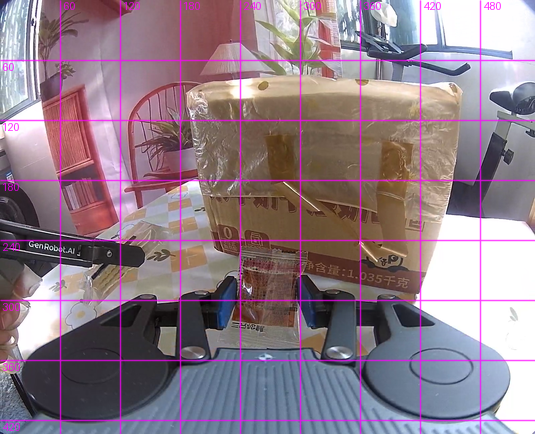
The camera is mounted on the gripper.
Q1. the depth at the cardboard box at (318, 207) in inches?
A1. 9.7

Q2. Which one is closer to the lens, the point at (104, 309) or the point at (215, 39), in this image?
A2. point at (104, 309)

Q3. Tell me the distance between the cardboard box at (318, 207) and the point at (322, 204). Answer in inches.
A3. 0.2

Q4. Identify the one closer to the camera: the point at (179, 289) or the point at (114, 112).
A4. point at (179, 289)

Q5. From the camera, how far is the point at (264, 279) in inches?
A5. 5.7

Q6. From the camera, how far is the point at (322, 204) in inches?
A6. 9.7

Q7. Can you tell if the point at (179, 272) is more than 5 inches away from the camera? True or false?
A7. True

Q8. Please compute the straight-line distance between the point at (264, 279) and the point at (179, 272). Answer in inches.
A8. 8.9

